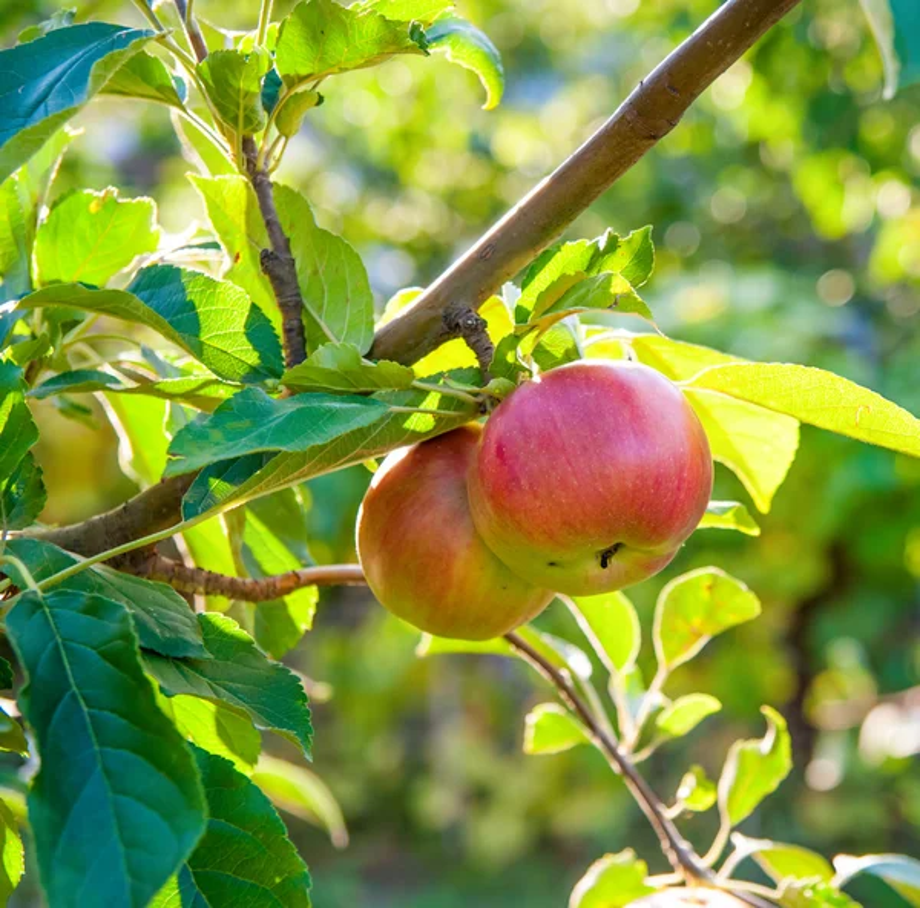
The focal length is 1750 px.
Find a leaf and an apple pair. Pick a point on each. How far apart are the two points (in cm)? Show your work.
Leaf: at (330, 453), depth ≈ 50.3 cm
Apple pair: at (535, 500), depth ≈ 50.8 cm
Offset in the image plane ≈ 6.1 cm
Depth offset = 50.8 − 50.3 = 0.5 cm
Total distance = √(offset in the image plane² + depth offset²) = √(6.1² + 0.5²) = 6.1 cm
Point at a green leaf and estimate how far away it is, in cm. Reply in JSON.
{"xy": [101, 755], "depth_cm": 42.9}
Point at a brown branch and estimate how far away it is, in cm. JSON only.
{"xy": [241, 585], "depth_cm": 60.0}
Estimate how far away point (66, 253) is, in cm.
60.8
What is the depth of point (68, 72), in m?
0.49
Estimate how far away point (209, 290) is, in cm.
52.9
